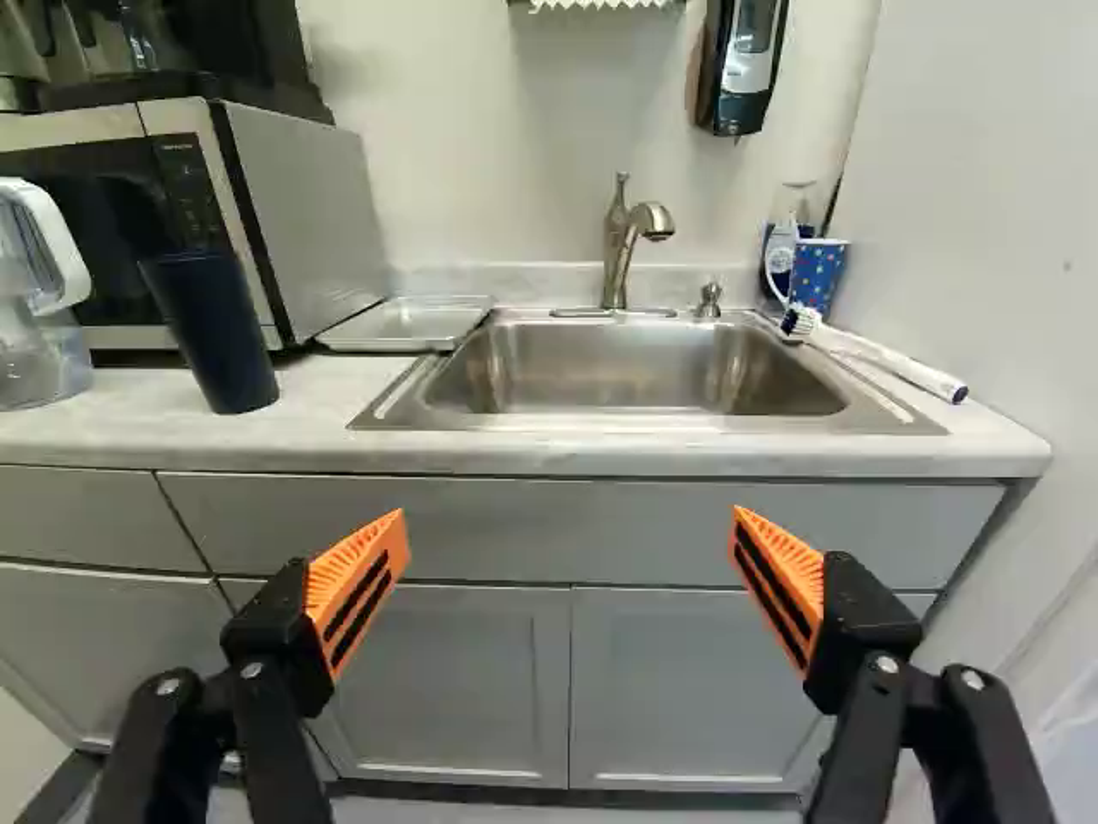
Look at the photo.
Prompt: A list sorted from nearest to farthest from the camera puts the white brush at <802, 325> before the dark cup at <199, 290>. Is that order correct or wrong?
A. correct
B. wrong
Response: B. wrong

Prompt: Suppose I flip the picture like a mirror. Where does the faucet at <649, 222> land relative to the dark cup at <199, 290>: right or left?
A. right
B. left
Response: B. left

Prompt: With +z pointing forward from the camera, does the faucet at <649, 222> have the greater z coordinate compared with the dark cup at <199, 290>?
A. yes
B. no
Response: A. yes

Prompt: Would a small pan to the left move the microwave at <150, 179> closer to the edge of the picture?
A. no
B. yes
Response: A. no

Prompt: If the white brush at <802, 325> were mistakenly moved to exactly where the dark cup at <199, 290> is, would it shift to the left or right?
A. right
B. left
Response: B. left

